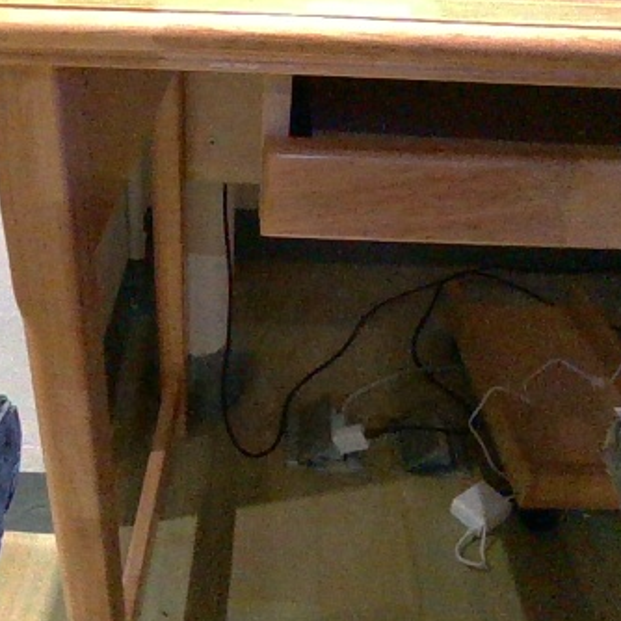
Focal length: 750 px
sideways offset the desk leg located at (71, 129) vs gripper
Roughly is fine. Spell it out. ten centimetres to the left
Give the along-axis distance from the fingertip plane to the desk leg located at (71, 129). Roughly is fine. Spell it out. twenty-eight centimetres
